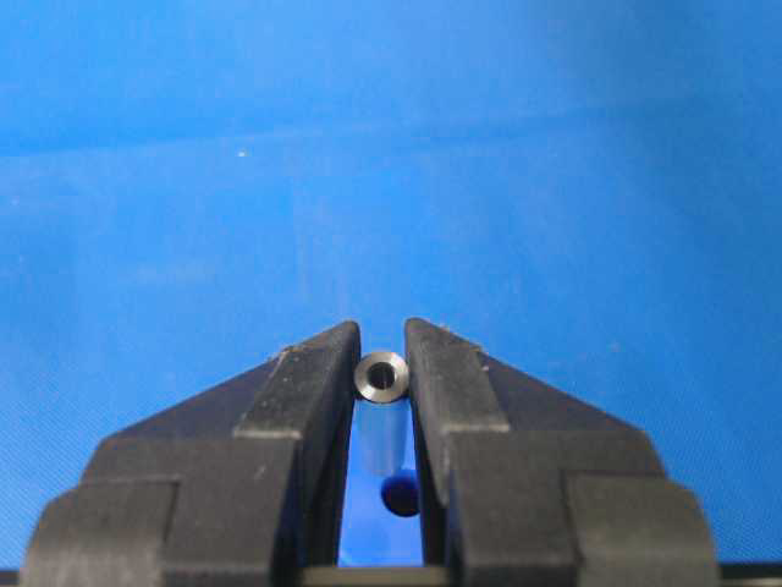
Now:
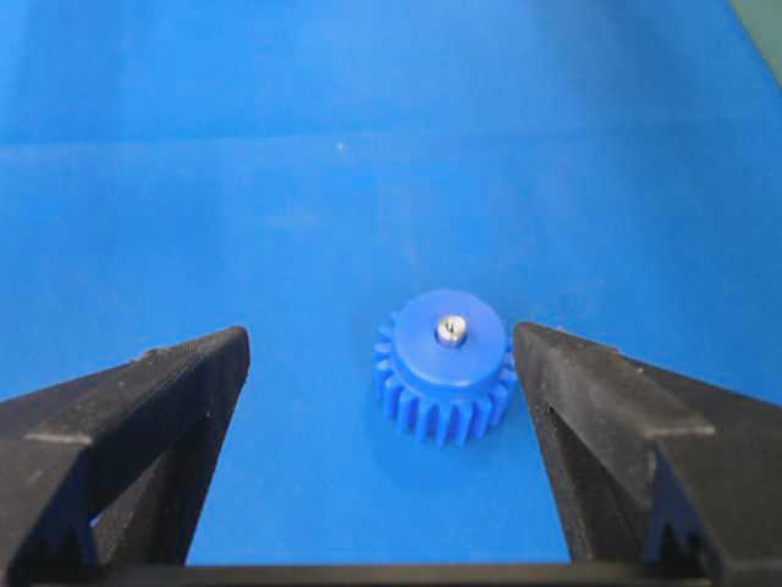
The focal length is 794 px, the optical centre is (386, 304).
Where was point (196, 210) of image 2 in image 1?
[37, 266]
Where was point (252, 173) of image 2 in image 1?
[118, 202]
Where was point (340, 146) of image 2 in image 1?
[242, 154]
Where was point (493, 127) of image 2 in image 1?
[451, 115]
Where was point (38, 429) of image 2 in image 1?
on the gripper
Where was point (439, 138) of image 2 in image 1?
[378, 135]
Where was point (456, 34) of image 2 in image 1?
out of view
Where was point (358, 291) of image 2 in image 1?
hidden
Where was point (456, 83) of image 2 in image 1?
[399, 53]
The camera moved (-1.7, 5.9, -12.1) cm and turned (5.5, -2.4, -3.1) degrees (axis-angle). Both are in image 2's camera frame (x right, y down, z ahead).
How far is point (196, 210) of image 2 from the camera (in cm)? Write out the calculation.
In image 1: (37, 266)
Lens distortion: small
With the camera's turn undone = (37, 266) rotated by (-5.5, 2.4, 3.1) degrees = (77, 325)
Shift in x = 77 − 196 = -119 px
Pixels from centre = 77 − 386 = -309 px
Depth = (focal length × move right − pixels from centre × move ahead) ÷ shift = (794 × (-1.7) − (-309) × (-12.1)) ÷ (-119) = (-1349.8 − 3738.9) ÷ (-119) = -5088.7 ÷ (-119) = 42.8 cm
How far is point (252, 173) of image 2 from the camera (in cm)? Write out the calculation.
In image 1: (118, 202)
Lens distortion: small
With the camera's turn undone = (118, 202) rotated by (-5.5, 2.4, 3.1) degrees = (160, 266)
Shift in y = 266 − 173 = 93 px
Pixels from centre = 266 − 304 = -38 px
Depth = (focal length × move down − pixels from centre × move ahead) ÷ shift = (794 × 5.9 − (-38) × (-12.1)) ÷ 93 = (4684.6 − 459.8) ÷ 93 = 4224.8 ÷ 93 = 45.4 cm
